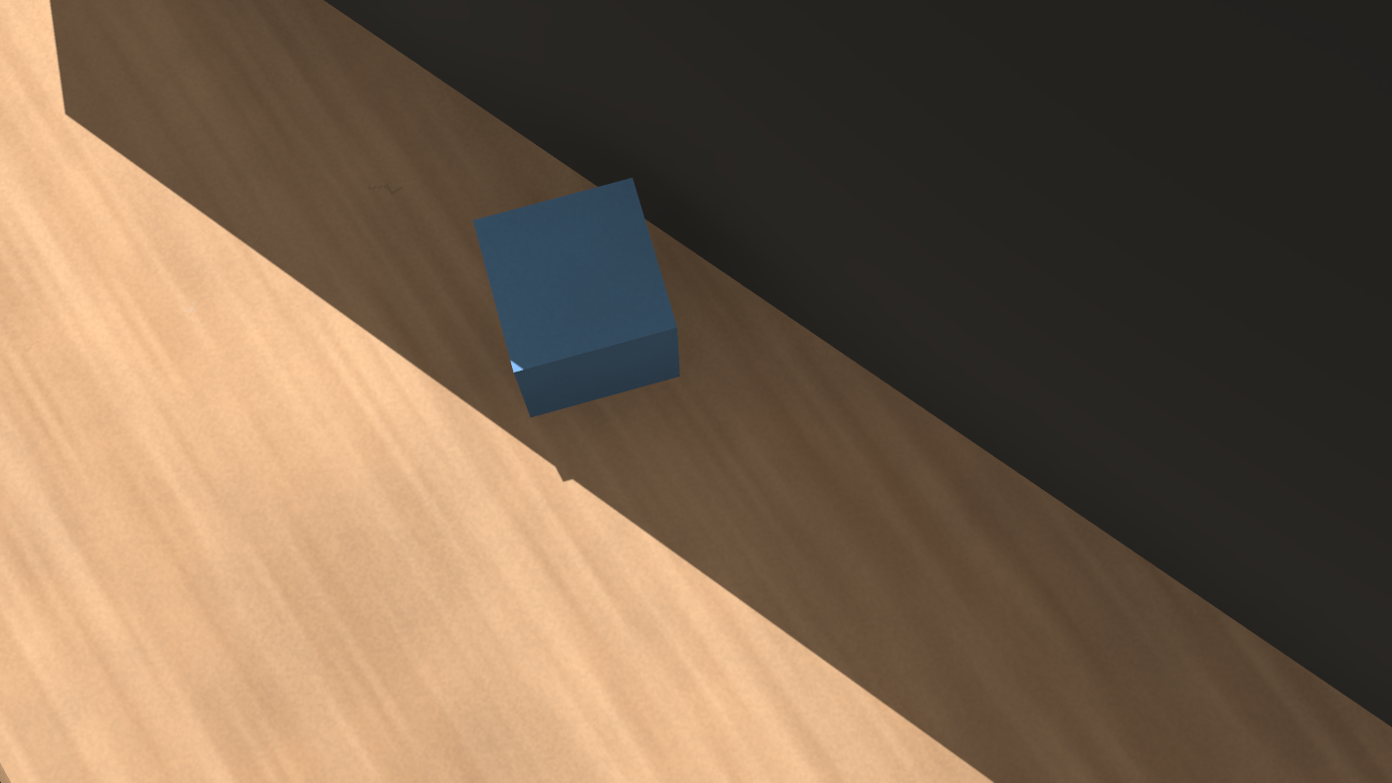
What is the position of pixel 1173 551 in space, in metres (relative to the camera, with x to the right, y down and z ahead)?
(0.079, 0.027, 0.281)

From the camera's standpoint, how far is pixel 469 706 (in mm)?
287

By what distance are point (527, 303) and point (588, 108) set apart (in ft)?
0.112

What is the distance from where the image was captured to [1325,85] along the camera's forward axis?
0.500 feet

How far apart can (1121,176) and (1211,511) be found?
0.084 m

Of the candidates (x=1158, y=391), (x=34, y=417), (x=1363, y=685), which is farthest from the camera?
(x=34, y=417)

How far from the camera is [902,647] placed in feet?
0.948

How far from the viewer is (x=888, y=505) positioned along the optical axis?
296 mm

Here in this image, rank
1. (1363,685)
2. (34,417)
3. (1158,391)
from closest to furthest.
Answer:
(1158,391) → (1363,685) → (34,417)

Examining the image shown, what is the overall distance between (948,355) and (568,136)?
0.080 meters

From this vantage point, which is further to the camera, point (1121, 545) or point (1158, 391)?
point (1121, 545)

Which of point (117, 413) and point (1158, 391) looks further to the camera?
point (117, 413)

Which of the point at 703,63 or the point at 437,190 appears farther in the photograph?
the point at 437,190

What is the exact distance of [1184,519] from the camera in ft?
0.869

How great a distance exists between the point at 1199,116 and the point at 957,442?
0.443 ft

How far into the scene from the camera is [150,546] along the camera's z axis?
0.295 meters

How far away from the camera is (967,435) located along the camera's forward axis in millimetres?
298

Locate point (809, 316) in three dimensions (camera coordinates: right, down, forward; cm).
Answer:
(2.0, -1.3, 29.8)

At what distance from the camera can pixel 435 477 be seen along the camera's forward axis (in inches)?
11.72

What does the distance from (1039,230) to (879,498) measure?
9.3 centimetres

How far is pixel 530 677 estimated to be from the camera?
28.8 centimetres

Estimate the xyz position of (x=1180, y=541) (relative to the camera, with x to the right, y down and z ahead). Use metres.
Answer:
(0.078, 0.024, 0.274)

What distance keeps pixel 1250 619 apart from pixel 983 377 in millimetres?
64
